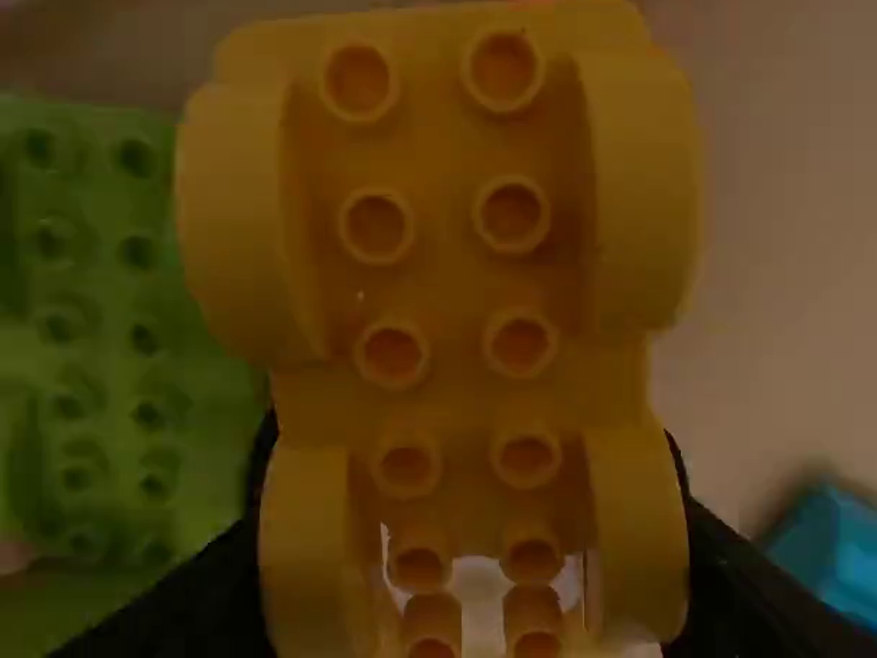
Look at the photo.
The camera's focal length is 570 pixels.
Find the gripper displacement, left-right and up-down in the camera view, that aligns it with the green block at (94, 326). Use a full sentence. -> The horizontal and vertical correction to target the green block at (94, 326) is 2.6 inches left and 1.1 inches up.
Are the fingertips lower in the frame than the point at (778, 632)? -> No.
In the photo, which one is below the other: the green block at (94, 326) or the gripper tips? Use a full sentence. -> The gripper tips appear below the green block at (94, 326) in the photo.
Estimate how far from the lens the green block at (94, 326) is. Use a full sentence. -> Relative to the camera, the green block at (94, 326) sits at a depth of 3.8 inches.
